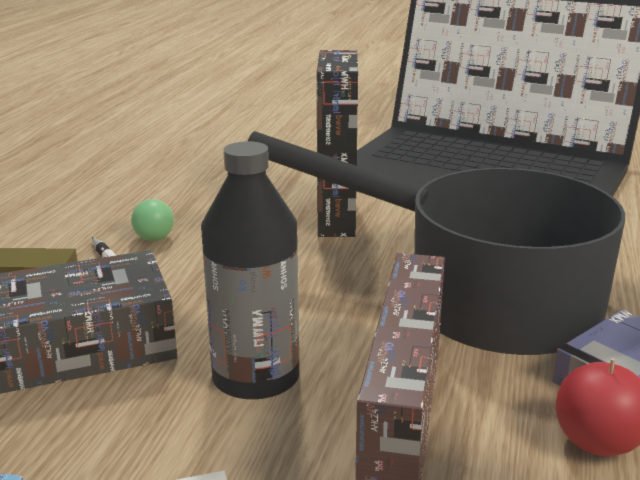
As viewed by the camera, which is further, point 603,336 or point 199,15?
point 199,15

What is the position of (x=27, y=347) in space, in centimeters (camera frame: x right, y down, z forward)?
(-21.3, 7.8, 59.6)

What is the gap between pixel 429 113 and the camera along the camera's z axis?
3.663 feet

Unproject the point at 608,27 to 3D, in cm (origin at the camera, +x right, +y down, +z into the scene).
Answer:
(35.3, -26.0, 100.2)

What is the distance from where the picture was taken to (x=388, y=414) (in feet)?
1.481

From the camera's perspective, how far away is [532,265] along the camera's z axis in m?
0.611

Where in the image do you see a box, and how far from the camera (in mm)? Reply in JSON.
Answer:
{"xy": [337, 138], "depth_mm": 800}

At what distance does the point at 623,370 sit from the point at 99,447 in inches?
13.78

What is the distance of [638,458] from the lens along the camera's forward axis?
0.538 meters

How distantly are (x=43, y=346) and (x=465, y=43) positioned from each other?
711 mm

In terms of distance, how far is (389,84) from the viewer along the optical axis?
1.393 metres

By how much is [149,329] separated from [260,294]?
4.52 inches

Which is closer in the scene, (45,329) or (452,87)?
(45,329)

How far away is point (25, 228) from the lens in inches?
34.20

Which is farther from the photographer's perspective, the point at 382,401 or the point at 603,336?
the point at 603,336

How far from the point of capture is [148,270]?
0.663 m

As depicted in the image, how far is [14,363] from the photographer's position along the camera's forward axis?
598 mm

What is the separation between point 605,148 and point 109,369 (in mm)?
680

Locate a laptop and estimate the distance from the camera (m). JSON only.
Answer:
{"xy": [514, 90], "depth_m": 1.061}
